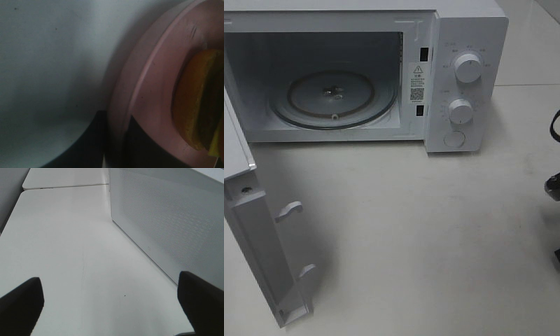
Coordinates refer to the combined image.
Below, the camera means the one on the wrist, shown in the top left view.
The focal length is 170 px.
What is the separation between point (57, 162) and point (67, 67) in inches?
2.36

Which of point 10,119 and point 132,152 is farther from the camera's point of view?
point 10,119

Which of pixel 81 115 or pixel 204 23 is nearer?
pixel 81 115

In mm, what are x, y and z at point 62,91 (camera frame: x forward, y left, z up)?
(110, 31, -9)

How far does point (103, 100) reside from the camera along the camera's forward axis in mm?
132

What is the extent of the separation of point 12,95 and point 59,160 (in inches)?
1.93

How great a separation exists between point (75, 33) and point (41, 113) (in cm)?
5.2

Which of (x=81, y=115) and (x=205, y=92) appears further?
(x=205, y=92)

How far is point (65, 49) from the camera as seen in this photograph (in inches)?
4.16

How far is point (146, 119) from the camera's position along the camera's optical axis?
0.141 meters

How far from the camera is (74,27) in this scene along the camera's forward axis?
107mm

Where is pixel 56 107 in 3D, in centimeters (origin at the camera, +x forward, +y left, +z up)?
(10.9, 3.5, -1.9)

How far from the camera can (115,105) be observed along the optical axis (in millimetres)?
96

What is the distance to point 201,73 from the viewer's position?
0.148m

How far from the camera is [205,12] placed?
139 millimetres

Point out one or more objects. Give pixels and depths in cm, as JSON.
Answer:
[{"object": "golden-brown domed burger", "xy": [196, 105], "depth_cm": 14.5}, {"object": "round pink plate", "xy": [150, 80], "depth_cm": 14.0}]

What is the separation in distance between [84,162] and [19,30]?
70mm

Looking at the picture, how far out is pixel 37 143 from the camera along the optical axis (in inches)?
4.21
